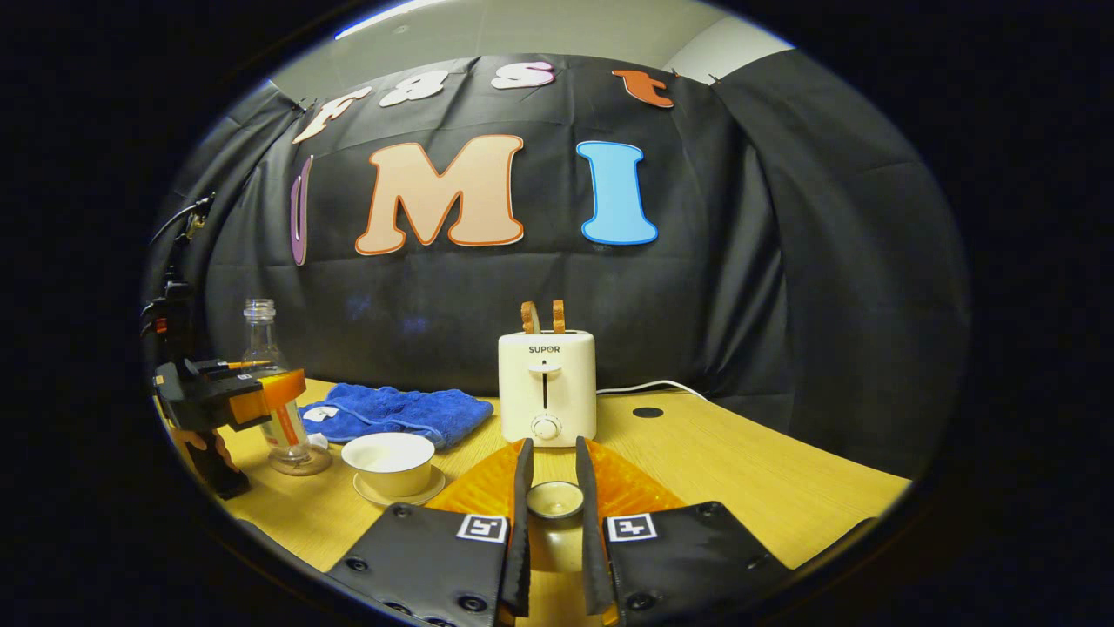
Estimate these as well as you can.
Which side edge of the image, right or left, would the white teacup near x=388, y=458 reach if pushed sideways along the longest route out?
right
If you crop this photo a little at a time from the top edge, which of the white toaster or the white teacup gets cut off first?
the white toaster
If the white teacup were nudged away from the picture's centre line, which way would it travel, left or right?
left
